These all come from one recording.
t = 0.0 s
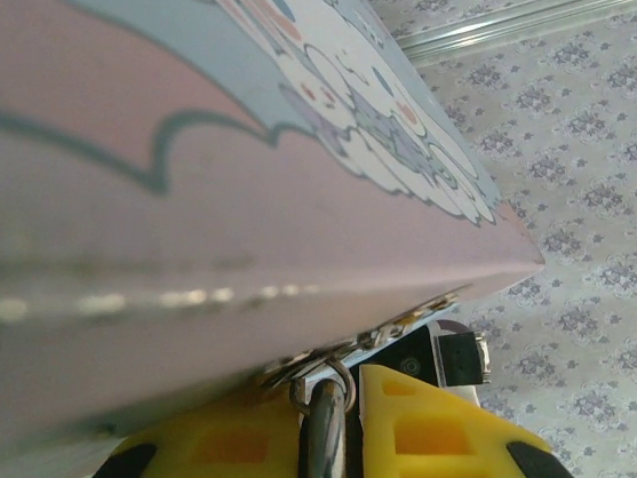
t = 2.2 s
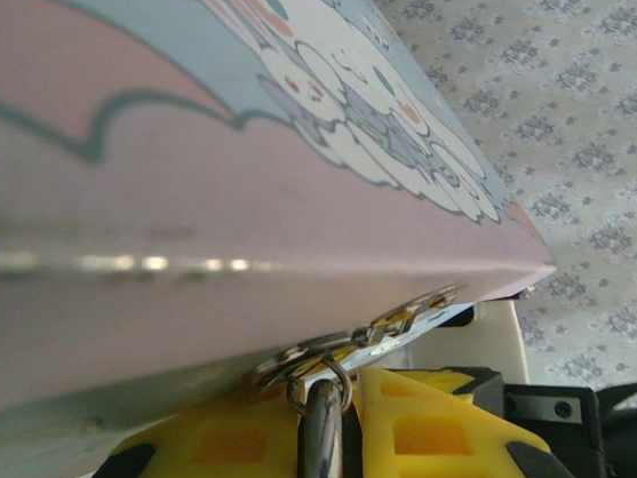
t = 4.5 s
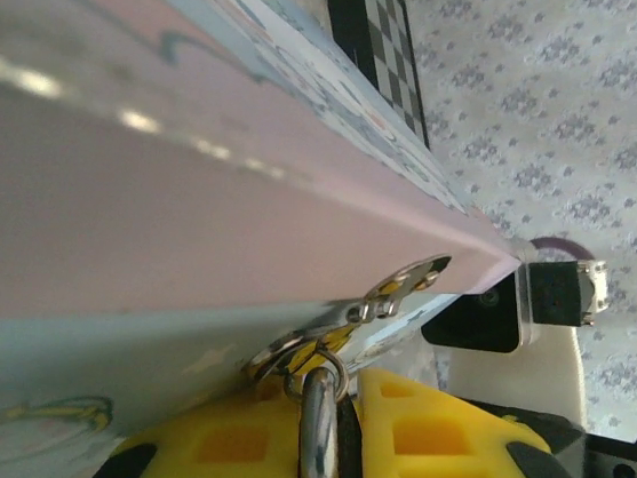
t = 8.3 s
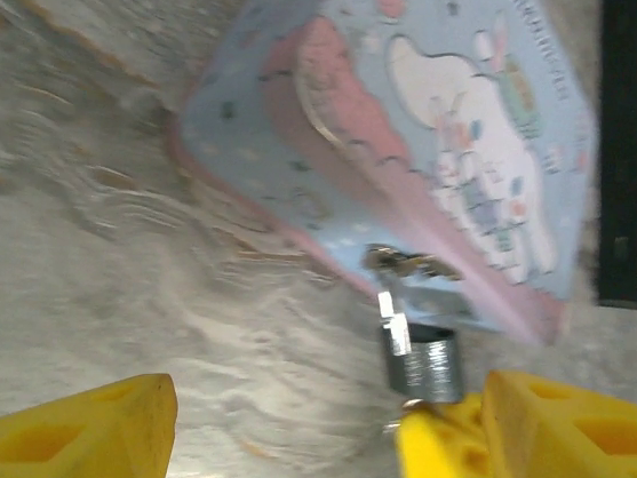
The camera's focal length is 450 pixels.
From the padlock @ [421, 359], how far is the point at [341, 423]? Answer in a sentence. distance from the padlock @ [421, 359] to the point at [341, 423] is roughly 6.4 cm
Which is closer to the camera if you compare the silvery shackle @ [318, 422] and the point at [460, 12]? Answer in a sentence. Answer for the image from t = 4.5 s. Of the silvery shackle @ [318, 422] and the point at [460, 12], the one in front from the camera's view is the silvery shackle @ [318, 422].
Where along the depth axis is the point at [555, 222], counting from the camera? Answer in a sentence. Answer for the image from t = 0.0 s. The camera is separated from the point at [555, 222] by 66.8 cm.
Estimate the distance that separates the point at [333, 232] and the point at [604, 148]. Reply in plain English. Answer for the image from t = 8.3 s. Straight-line distance, the point at [333, 232] to the point at [604, 148]: 42.9 cm.
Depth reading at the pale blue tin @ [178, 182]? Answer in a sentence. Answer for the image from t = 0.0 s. Looking through the camera, the pale blue tin @ [178, 182] is about 4.0 cm away.
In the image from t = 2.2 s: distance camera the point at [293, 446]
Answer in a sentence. The estimated depth of the point at [293, 446] from the camera is 6.5 cm.
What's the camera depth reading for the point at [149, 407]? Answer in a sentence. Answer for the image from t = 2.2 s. Relative to the camera, the point at [149, 407] sits at a depth of 6.5 cm.
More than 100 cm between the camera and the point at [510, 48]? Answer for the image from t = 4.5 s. no
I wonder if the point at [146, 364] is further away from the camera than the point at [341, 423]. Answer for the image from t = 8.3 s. no
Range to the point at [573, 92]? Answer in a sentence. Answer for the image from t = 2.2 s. Along the camera's viewing axis, the point at [573, 92] is 62.2 cm out.
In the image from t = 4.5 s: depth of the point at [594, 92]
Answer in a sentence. The distance from the camera to the point at [594, 92] is 61.2 cm.
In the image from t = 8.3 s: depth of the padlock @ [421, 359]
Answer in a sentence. The distance between the lens and the padlock @ [421, 359] is 17.2 cm.
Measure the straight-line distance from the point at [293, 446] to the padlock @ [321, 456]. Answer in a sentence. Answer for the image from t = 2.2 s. A string stretched from the point at [293, 446] to the padlock @ [321, 456] would measure 0.7 cm.
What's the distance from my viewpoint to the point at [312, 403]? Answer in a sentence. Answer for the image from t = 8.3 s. The distance from the camera to the point at [312, 403] comes out to 20.1 cm.
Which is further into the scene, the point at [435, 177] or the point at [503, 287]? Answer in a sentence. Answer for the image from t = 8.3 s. Between the point at [435, 177] and the point at [503, 287], the one lying at greater depth is the point at [503, 287].
